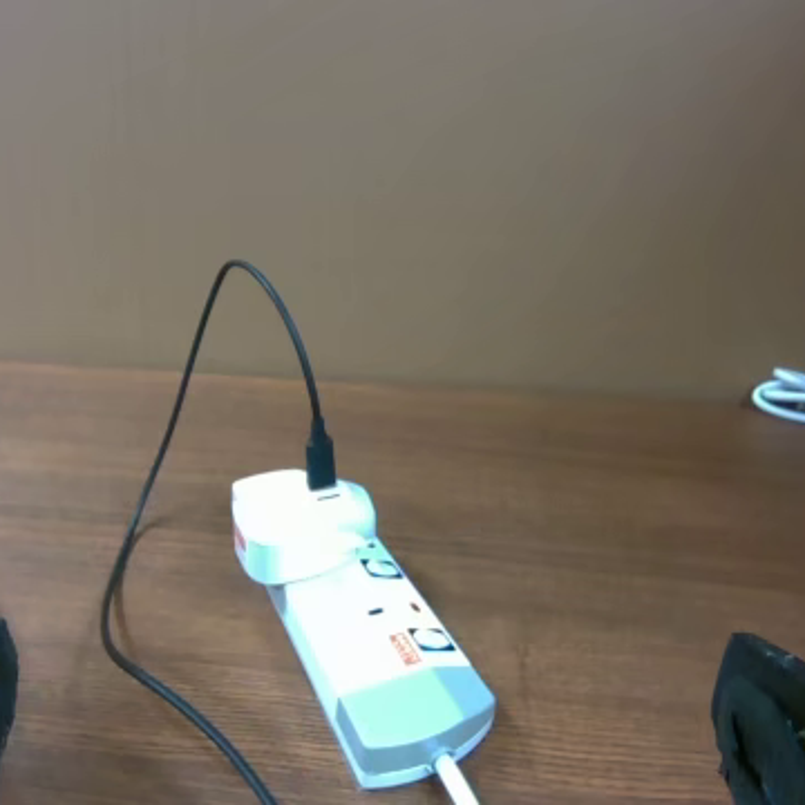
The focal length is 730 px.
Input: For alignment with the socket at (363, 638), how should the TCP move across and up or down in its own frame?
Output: left 2 mm, down 160 mm
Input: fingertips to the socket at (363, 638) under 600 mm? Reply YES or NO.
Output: YES
